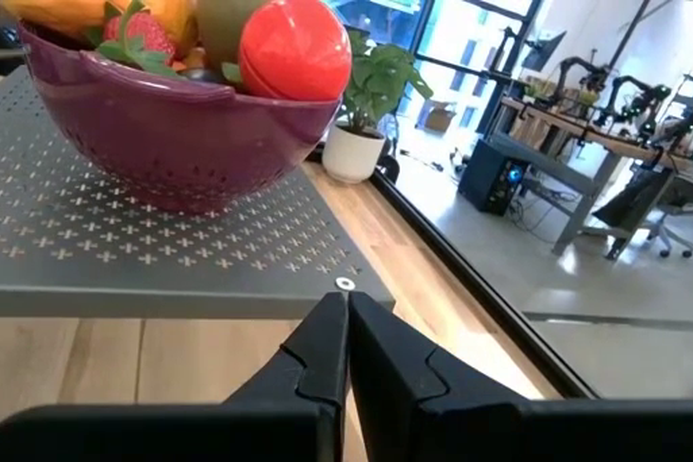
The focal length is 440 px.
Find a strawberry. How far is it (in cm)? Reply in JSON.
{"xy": [143, 26], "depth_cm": 18.1}
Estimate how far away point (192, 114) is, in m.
0.152
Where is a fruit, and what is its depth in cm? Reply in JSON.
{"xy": [222, 29], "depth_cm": 22.2}
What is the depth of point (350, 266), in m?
0.217
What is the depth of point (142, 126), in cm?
15.3
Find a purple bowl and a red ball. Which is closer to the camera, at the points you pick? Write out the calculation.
Purple bowl: at (197, 142), depth ≈ 16.2 cm
Red ball: at (296, 52), depth ≈ 18.9 cm
Depths: 16.2 < 18.9
Answer: purple bowl
